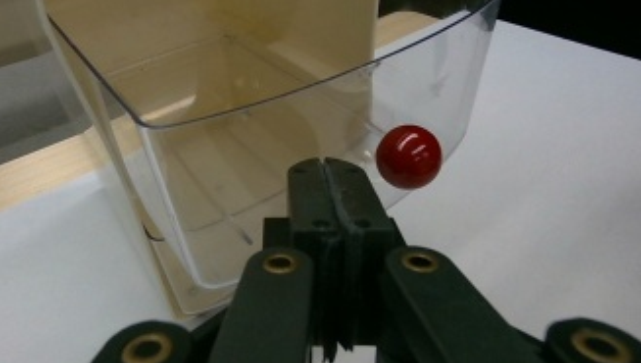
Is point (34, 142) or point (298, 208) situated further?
point (34, 142)

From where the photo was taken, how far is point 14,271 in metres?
0.259

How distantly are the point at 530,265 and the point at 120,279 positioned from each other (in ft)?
0.817

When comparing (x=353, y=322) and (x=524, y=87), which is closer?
(x=353, y=322)

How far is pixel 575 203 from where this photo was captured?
0.305 m

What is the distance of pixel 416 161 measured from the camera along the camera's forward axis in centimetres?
11.1

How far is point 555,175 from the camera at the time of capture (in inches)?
12.89

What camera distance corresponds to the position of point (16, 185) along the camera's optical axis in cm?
34.1

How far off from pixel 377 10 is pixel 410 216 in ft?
0.491

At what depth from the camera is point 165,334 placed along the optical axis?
0.060 meters

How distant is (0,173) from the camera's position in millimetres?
359

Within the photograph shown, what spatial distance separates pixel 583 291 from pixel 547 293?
0.020 m

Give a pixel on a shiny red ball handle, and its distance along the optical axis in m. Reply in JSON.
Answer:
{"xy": [408, 155], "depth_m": 0.110}

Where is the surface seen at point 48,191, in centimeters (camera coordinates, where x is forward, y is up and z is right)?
(31.2, -0.8, -21.0)

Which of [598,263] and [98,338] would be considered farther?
[598,263]

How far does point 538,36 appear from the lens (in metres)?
0.520

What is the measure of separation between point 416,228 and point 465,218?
0.035 m

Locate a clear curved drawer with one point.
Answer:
[304, 126]

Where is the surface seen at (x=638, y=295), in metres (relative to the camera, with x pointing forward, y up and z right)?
(0.251, -0.063, 0.176)
